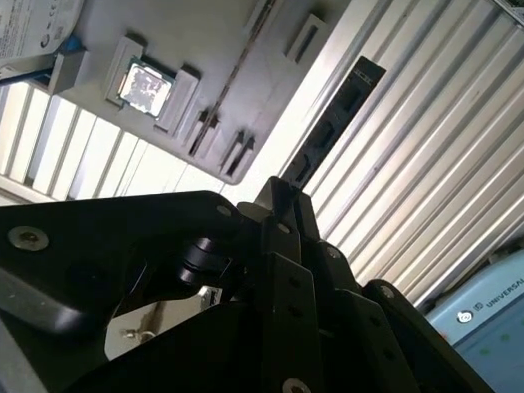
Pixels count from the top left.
In the real world, how long is the ram? Roughly 5.1 centimetres at its longest.
If I drew a straight line from the lit screen @ (x=521, y=328) to the ram @ (x=335, y=118), how long would it be? That's roughly 40.3 centimetres.
